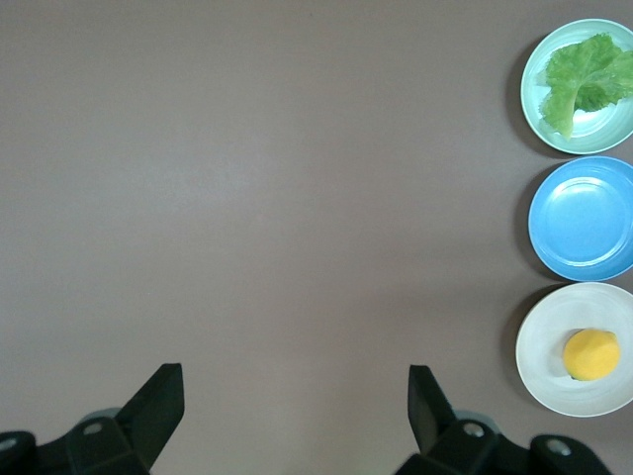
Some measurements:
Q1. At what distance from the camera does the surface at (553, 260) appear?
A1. about 61.4 centimetres

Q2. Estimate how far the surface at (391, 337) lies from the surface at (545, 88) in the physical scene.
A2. about 46.9 centimetres

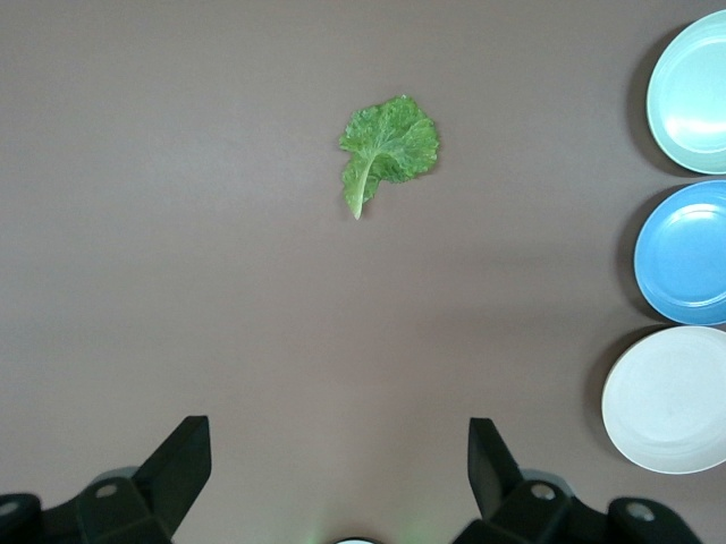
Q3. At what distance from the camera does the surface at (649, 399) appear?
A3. about 63.5 centimetres

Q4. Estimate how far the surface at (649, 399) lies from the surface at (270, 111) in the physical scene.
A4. about 68.0 centimetres

